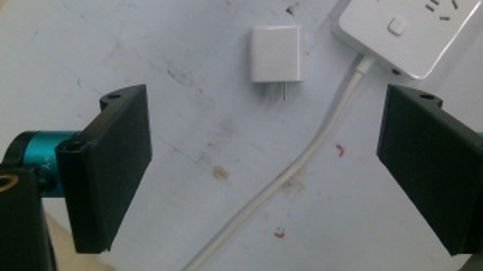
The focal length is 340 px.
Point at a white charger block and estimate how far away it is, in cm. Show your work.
Position in the image: (278, 44)
Endpoints: (276, 27), (276, 81)
Apparent span = 81 - 27 = 54 px
True span ≈ 4.7 cm
Distance from the camera = focal length · true span / apparent span = 340 · 4.7 / 54 = 29.6 cm
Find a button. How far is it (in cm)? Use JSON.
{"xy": [396, 25], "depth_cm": 27.3}
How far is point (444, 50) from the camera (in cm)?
27.0
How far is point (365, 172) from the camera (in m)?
0.305
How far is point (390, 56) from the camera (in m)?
0.274
